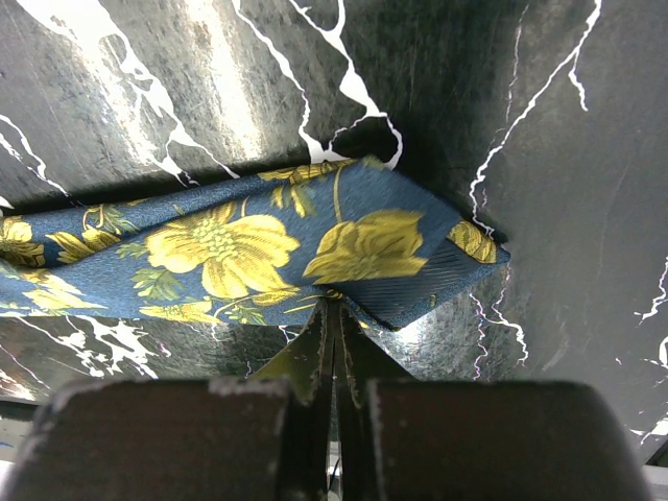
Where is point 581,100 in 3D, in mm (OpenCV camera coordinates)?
(53, -33, 87)

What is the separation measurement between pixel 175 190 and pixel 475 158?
0.089 meters

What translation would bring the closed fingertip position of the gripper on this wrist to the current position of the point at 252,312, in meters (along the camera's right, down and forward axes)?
(-0.031, 0.003, 0.007)

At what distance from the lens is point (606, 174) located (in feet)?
0.319

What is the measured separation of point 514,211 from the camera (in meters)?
0.110

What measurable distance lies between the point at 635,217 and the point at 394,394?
0.338ft

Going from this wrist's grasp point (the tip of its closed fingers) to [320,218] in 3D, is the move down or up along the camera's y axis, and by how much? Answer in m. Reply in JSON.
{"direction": "up", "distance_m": 0.029}

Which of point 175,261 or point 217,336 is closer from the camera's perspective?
point 175,261

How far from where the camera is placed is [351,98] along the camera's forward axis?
0.097 m

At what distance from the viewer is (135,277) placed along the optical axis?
0.450 ft

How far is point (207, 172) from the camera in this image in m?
0.120

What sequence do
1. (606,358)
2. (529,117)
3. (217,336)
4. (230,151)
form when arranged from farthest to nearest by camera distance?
(217,336) → (606,358) → (230,151) → (529,117)

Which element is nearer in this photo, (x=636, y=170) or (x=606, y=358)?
(x=636, y=170)

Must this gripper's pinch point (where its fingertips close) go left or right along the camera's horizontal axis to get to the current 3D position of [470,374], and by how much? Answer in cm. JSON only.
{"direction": "right", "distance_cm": 5.6}

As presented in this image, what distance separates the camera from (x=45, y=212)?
146mm

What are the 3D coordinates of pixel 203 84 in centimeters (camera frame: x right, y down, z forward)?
(-3.4, -4.3, 10.1)

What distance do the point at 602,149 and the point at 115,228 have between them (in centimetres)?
14.0

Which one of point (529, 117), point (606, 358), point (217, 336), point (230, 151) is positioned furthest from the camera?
point (217, 336)

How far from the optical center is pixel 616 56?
0.080 metres

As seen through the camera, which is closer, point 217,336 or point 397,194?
point 397,194

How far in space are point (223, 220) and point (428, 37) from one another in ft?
0.229

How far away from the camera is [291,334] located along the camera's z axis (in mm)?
173

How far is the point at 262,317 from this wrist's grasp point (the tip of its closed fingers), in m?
0.030

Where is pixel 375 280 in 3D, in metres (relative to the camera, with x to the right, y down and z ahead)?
(0.012, 0.008, 0.132)

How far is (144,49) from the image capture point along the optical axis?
9.8 cm

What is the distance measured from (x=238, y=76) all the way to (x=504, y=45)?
0.060m
